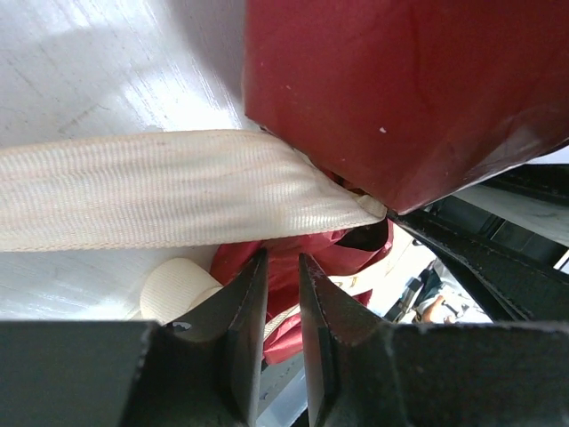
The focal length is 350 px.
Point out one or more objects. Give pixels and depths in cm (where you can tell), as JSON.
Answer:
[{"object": "cream ribbon", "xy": [160, 187], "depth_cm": 7.3}, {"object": "dark red wrapping paper", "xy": [400, 89]}]

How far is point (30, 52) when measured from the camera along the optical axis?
0.205ft

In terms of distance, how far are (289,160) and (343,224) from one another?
0.075ft

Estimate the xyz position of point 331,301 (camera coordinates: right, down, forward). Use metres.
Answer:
(0.012, 0.021, 0.091)

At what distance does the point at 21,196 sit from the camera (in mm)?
71

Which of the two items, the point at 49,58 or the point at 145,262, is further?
the point at 145,262

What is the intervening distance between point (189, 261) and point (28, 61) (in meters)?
0.085

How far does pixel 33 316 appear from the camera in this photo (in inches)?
3.88

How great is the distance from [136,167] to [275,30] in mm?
38

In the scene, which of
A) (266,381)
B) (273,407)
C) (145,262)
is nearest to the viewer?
(145,262)

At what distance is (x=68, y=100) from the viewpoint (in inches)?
2.82

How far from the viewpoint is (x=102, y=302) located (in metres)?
0.115

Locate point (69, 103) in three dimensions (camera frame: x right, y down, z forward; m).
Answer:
(-0.045, -0.025, 0.072)

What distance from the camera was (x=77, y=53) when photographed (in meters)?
0.068

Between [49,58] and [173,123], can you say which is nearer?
[49,58]

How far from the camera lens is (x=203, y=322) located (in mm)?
76

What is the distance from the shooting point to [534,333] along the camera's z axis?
0.107ft

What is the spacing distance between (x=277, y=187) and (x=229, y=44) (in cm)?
4.2
